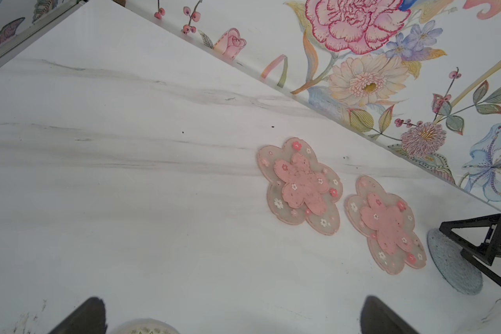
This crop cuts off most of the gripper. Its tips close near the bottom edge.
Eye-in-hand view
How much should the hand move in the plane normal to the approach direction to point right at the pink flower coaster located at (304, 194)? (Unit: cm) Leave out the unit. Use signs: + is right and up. (10.8, -12.7)
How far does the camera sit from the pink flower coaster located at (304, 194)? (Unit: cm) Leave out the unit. 39.1
